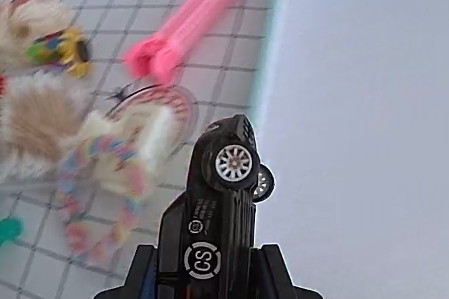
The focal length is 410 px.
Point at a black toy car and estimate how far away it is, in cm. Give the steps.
Location: (219, 233)
Edges: (158, 239), (252, 248)
Apparent size = √((252 - 158)² + (248 - 239)²) = 94 px
Actual size ≈ 2.6 cm
Depth = focal length · actual size / apparent size = 410 · 2.6 / 94 = 11.3 cm
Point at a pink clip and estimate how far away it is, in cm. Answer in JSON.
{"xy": [189, 27], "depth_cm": 26.8}
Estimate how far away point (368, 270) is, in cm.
18.8
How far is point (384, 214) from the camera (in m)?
0.198
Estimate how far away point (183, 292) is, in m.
0.103
